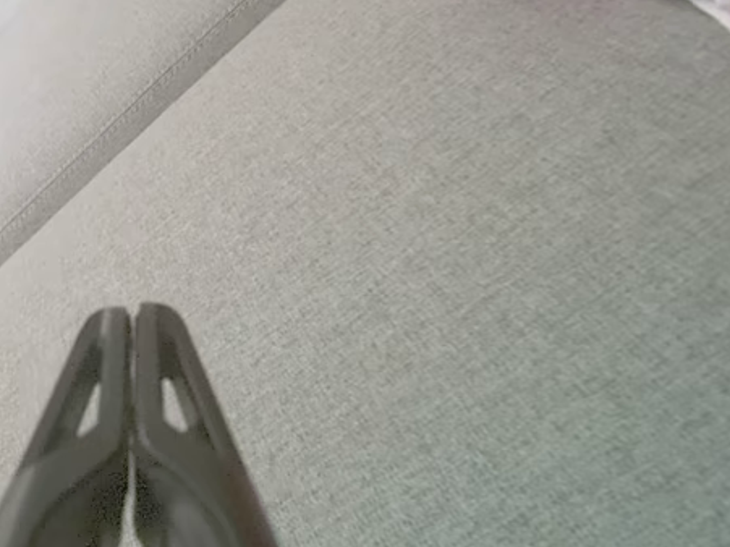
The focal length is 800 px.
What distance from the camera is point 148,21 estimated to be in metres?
0.664

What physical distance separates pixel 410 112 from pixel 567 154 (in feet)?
0.218

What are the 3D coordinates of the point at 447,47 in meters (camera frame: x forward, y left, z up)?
(0.298, -0.027, 0.079)

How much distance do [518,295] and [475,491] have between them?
0.051 metres

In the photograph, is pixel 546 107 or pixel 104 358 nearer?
pixel 104 358

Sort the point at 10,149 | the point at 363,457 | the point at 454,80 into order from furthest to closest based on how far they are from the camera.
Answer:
the point at 10,149, the point at 454,80, the point at 363,457

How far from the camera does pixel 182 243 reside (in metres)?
0.310

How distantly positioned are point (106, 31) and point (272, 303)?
1.806ft

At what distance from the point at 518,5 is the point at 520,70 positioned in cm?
3.7

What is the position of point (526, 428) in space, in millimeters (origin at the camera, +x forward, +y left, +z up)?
(191, -34, -34)

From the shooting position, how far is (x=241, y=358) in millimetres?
247

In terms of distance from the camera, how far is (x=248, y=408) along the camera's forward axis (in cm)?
23.3

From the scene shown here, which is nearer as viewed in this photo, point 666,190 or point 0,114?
point 666,190

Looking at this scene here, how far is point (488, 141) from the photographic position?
25.3 centimetres

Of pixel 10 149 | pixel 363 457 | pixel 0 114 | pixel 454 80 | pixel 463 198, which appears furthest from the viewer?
pixel 0 114

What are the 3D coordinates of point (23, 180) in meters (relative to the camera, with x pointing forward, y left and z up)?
(0.653, 0.293, 0.083)

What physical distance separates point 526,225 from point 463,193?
0.026 m

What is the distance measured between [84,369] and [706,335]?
139mm

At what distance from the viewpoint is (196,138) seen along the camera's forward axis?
0.377 m

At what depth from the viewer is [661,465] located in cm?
17.5

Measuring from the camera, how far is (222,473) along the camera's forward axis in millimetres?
74

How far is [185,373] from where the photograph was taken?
0.293ft

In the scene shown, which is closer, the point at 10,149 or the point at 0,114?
the point at 10,149
